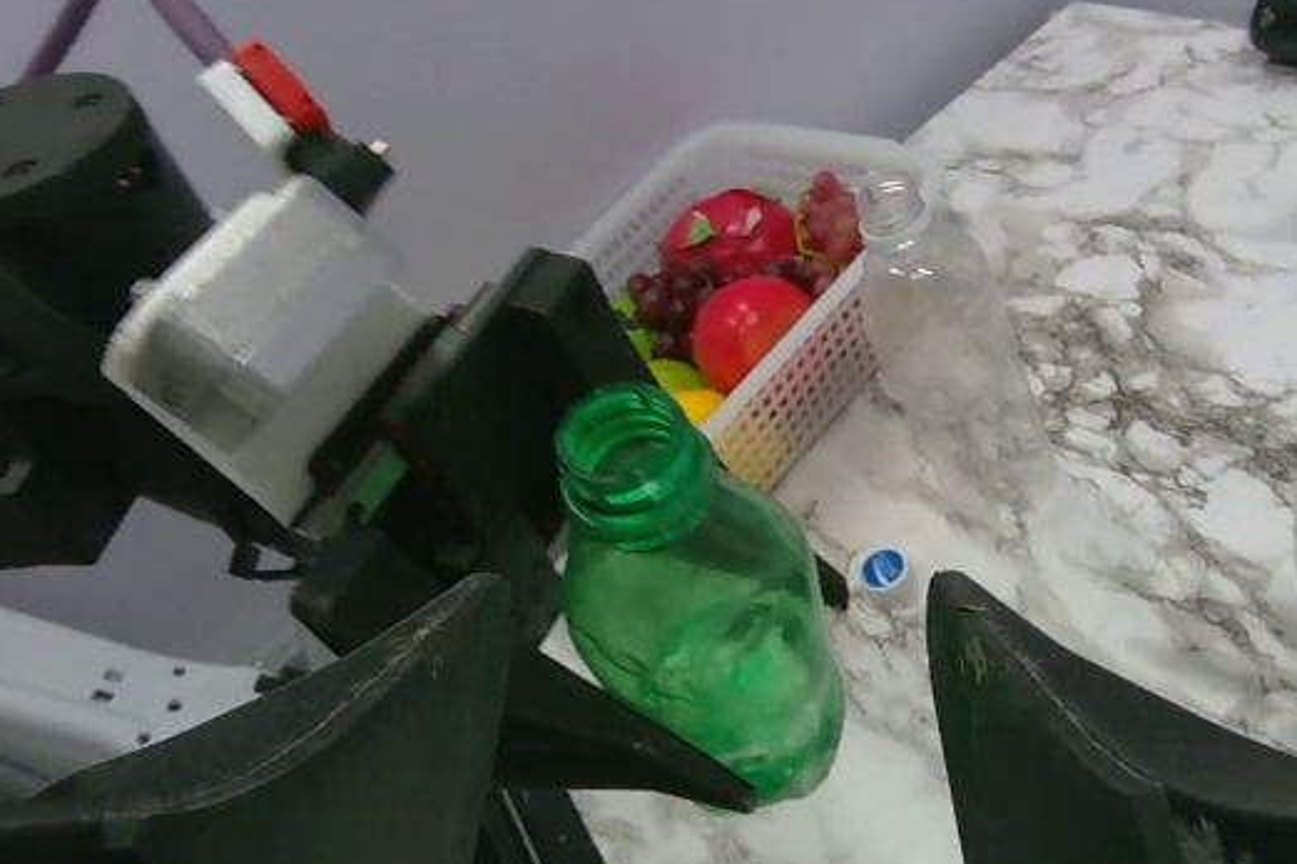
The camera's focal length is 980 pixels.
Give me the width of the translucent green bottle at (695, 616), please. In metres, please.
0.058 m.
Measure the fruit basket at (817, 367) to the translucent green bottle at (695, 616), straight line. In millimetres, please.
399 mm.
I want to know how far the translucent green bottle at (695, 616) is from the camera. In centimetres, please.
20.9 cm.
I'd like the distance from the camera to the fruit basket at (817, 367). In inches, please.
23.4 in.
